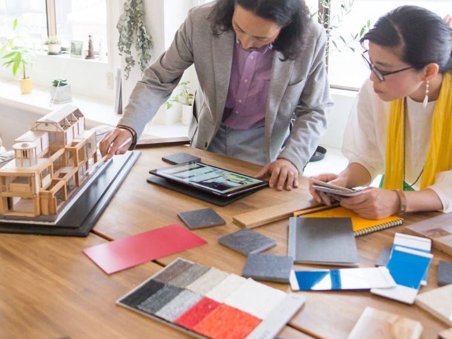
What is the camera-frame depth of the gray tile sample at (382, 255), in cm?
124.4
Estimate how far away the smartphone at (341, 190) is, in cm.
149.8
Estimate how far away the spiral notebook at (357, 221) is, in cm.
142.7
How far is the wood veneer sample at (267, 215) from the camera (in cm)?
145.8
